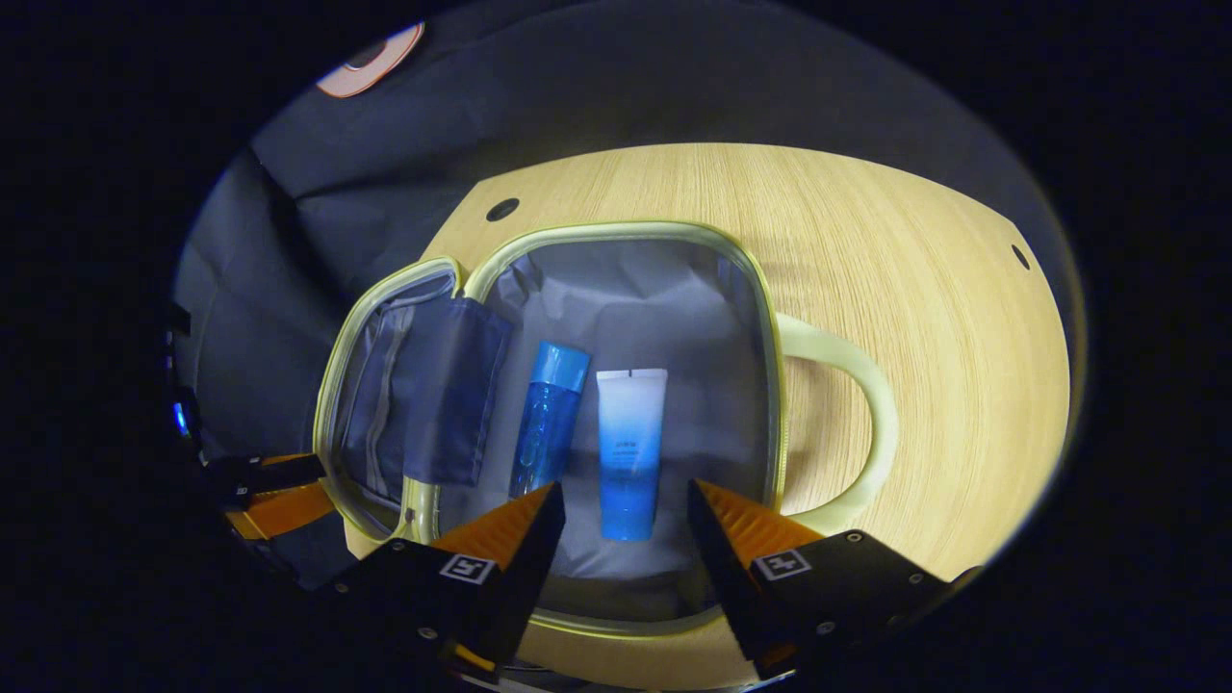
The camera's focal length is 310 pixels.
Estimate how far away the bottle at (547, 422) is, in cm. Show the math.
Physical size ≈ 3.7 cm
Edges: (522, 417), (573, 429)
Size in the image = √((573 − 522)² + (429 − 417)²) = 52 px
Distance from the camera = focal length × physical size / size in the image = 310 × 3.7 / 52 = 22.1 cm
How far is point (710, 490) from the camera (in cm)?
13.1
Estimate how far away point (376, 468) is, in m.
0.226
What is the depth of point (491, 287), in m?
0.233
